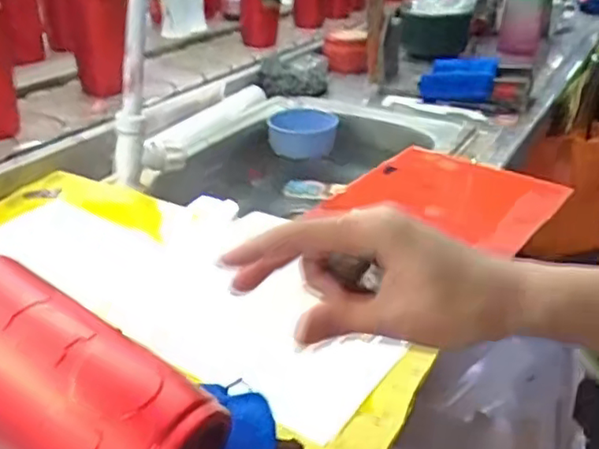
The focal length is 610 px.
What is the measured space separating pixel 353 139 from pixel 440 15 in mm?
630

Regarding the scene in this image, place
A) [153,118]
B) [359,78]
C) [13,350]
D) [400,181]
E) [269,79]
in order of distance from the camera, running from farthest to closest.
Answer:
[359,78], [269,79], [153,118], [400,181], [13,350]

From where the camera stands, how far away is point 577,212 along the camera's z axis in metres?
1.231

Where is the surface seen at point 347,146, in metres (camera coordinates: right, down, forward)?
(0.079, -0.130, 1.018)

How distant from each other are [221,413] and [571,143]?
3.407 feet

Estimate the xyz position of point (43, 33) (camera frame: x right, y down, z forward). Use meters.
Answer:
(-0.470, -0.351, 1.128)

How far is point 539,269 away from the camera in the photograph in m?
0.345

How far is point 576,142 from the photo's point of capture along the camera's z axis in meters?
1.160

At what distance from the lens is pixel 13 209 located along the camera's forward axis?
70.6 centimetres

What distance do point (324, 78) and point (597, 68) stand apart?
1.666ft

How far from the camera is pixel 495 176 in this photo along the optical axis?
0.782 meters

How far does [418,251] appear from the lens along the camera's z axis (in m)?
0.311

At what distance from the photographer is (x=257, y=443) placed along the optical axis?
33.8 centimetres

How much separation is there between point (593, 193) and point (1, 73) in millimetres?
1102

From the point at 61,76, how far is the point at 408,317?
888 millimetres

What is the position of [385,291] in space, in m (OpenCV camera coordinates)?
(0.041, 0.032, 0.292)

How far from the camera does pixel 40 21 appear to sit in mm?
1118

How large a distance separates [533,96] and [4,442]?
3.522 feet

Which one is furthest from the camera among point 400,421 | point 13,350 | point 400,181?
point 400,181

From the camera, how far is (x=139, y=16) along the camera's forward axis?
66.6cm

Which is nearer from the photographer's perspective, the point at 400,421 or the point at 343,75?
the point at 400,421

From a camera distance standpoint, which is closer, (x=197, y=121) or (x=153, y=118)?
(x=153, y=118)

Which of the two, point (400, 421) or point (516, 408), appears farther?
point (516, 408)
